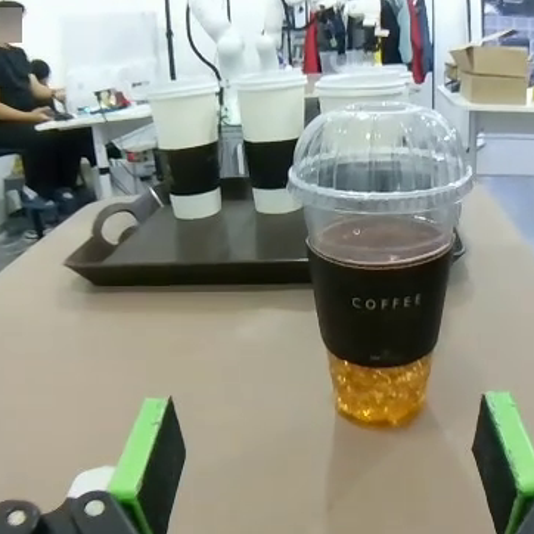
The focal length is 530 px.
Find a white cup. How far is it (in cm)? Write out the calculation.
Pixel: (270, 98)
Edges: (270, 71), (270, 213)
Size in pixels = 213 - 71 = 142 px
Physical size: about 17.1 cm
Depth = focal length * physical size / size in pixels = 530 * 17.1 / 142 = 63.8 cm
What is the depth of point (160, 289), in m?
0.485
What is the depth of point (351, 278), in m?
0.254
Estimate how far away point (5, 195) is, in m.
3.245
